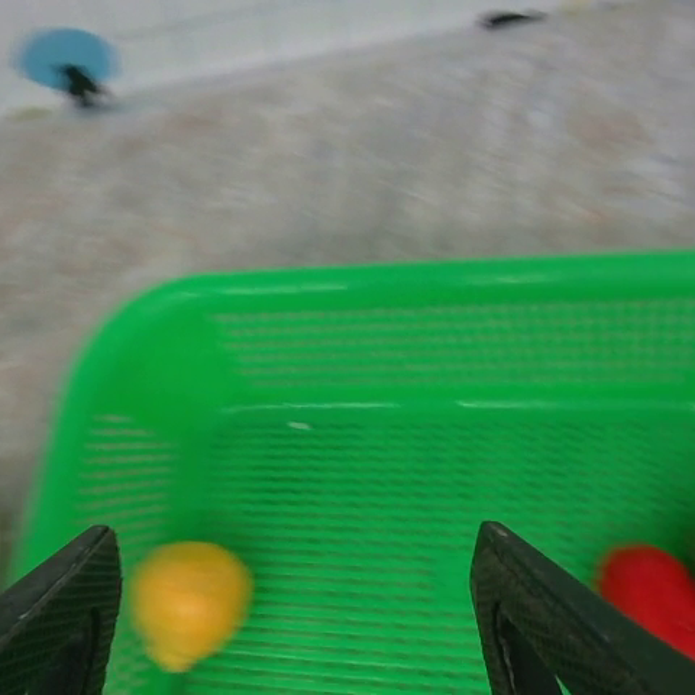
Before I pick it up, is the food wider than 10 centimeters? Answer in JSON.
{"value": false}
What's the depth of the food in this frame (cm)? Answer in JSON.
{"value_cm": 26.0}
